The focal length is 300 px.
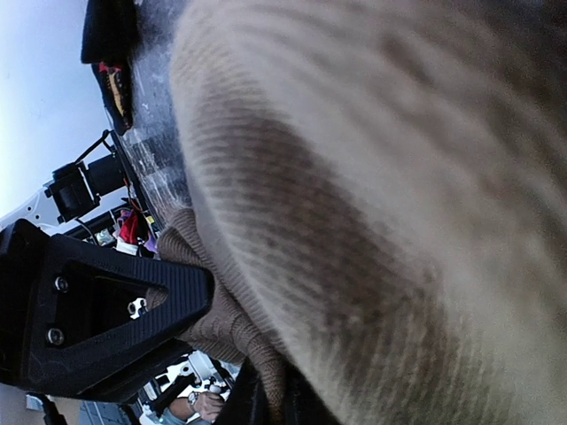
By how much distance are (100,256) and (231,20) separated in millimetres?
97

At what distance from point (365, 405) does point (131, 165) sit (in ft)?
1.469

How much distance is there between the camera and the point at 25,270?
0.297 ft

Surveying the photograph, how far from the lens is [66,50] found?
1.492ft

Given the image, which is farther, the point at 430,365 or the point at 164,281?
the point at 164,281

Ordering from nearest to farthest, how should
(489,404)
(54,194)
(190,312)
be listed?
(489,404) < (190,312) < (54,194)

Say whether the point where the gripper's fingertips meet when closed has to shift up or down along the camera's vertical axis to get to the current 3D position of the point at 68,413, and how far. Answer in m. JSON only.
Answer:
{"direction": "down", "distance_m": 0.040}

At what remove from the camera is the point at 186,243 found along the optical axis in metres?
0.103

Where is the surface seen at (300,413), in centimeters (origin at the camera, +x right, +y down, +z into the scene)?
(0.6, 4.7, 6.0)

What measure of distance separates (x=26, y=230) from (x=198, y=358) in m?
0.964

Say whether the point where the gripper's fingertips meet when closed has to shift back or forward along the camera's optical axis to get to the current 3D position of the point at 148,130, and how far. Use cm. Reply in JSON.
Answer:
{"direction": "forward", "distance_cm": 6.8}

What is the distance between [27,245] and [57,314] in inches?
1.33

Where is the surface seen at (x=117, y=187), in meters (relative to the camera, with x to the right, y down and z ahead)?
(-0.267, -0.043, 0.465)

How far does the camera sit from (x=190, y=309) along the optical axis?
91 mm

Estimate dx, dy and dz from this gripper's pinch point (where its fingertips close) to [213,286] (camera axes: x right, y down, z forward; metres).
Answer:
(-0.021, -0.027, 0.003)

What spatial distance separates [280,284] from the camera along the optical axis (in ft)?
0.179

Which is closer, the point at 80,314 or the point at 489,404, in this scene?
the point at 489,404

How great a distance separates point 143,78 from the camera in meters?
0.122

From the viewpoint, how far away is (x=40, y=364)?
7.3 cm

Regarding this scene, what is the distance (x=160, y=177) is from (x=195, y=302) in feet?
0.393

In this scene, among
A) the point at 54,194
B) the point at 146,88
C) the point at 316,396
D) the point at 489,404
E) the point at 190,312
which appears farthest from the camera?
the point at 54,194

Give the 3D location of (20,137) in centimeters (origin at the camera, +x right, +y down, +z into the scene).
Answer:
(-57.5, -16.9, 50.5)

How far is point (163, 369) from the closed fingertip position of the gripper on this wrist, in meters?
0.046

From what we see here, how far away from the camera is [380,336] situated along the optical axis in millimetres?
45

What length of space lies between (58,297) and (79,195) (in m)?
0.407

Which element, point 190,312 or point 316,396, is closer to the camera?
point 316,396

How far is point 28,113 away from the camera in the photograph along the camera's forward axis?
1.594ft
